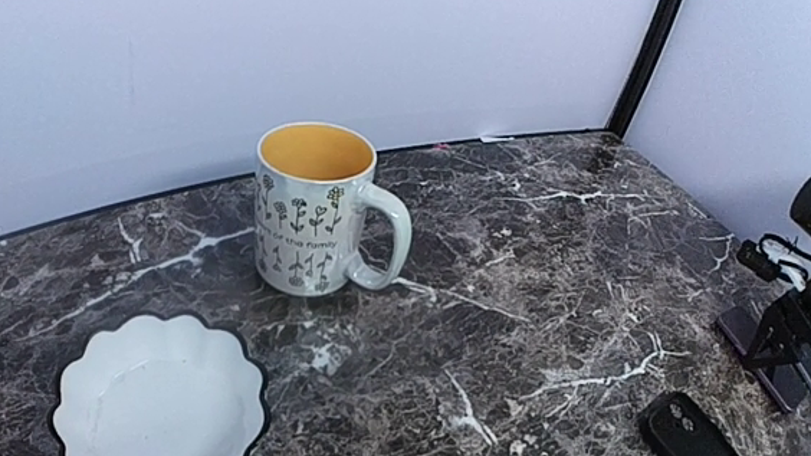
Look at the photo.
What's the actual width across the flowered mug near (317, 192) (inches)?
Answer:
4in
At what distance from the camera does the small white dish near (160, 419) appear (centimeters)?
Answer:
31cm
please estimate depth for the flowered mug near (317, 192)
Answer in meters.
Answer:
0.32m
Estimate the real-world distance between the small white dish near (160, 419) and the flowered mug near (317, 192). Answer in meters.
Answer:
0.18m
